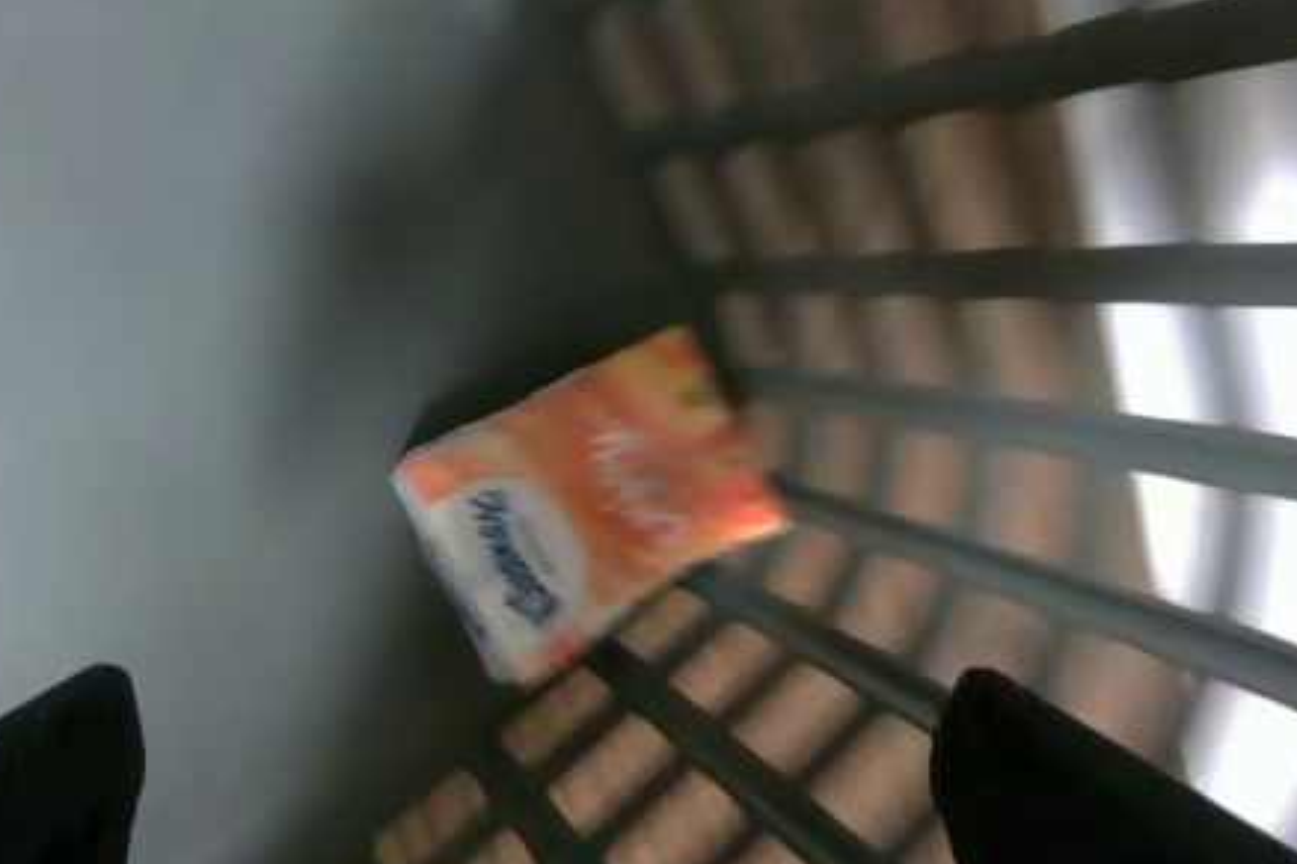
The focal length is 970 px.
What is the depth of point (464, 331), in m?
0.21
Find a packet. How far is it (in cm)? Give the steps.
Pixel: (595, 488)
Endpoints: (444, 580), (741, 432)
Size in the image = √((741 - 444)² + (580 - 432)²) = 332 px
Actual size ≈ 7.3 cm
Depth = focal length × actual size / size in the image = 970 × 7.3 / 332 = 21.3 cm
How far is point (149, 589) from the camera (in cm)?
19.5
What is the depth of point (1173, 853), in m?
0.06
